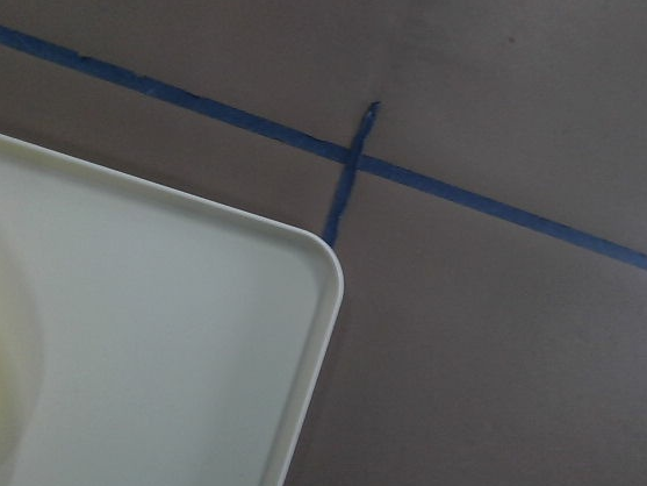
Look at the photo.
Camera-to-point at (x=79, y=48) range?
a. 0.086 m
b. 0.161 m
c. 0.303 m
c.
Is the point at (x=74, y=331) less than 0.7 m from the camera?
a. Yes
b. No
a.
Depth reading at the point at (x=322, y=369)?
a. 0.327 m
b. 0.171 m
a.
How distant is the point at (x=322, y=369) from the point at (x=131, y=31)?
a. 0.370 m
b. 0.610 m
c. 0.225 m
c.
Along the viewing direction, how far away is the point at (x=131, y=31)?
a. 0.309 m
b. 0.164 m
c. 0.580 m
a.
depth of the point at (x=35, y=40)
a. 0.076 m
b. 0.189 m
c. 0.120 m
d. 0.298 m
d.
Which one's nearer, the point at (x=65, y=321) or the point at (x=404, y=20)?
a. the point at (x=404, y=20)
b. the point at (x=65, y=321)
b.
